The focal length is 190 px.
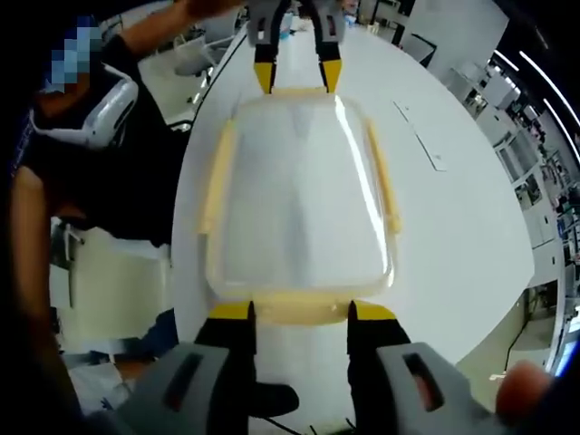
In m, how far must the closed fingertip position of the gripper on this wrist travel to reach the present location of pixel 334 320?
0.021

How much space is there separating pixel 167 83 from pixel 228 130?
9.948 ft

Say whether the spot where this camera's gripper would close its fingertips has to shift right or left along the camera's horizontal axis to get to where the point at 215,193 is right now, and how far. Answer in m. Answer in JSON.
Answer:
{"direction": "left", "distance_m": 0.082}

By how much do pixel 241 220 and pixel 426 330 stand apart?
1.225ft

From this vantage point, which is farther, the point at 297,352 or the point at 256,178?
the point at 256,178

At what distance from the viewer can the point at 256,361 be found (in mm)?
216

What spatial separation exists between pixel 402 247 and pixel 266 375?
30.1 centimetres

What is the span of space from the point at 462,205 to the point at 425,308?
0.911 feet

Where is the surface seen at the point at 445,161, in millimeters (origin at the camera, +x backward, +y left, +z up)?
(-388, -393, 158)

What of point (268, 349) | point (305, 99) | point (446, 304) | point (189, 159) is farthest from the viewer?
point (189, 159)

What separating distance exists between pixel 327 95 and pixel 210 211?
17.3cm

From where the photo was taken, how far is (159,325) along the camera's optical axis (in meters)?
0.433

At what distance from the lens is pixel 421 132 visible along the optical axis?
16.50 inches

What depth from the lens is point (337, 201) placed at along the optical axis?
0.312m

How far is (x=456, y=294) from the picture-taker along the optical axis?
0.871 feet

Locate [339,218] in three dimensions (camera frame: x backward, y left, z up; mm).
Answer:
(-302, -63, 2)

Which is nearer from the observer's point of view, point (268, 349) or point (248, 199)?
point (268, 349)

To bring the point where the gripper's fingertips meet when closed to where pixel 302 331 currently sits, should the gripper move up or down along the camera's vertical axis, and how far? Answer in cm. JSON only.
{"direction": "down", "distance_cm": 10.2}

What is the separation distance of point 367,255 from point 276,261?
5.44 inches

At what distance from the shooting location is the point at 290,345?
0.751 feet

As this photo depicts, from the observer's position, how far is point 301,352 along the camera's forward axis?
0.742 feet

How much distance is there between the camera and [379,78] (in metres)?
0.527

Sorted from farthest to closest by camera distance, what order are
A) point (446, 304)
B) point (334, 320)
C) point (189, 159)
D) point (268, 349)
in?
point (189, 159) → point (446, 304) → point (268, 349) → point (334, 320)

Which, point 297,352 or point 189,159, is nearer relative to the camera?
point 297,352

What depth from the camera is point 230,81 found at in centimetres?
44.8

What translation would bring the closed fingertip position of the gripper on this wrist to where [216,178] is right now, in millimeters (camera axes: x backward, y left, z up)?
(-23, 83, 91)

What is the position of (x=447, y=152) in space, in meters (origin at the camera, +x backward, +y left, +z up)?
(-0.405, -0.426, 0.196)
